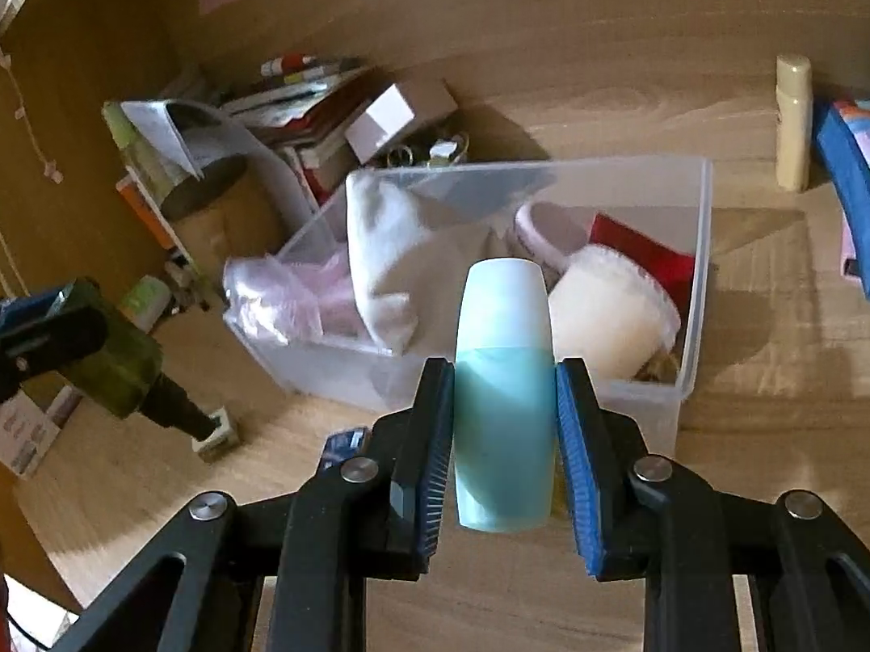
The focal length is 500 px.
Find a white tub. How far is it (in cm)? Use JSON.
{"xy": [611, 313], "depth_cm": 20.6}
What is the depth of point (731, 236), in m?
0.317
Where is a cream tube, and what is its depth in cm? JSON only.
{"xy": [791, 131], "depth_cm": 30.1}
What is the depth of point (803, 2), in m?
0.281
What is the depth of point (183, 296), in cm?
43.7
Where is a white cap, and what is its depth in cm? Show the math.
Location: (505, 304)
Endpoints: (461, 304), (548, 304)
Size in pixels = 548 - 461 = 87 px
Real size ≈ 2.2 cm
Distance = focal length × real size / size in pixels = 500 × 2.2 / 87 = 12.6 cm
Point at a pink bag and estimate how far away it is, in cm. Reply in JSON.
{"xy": [282, 304], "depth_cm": 22.0}
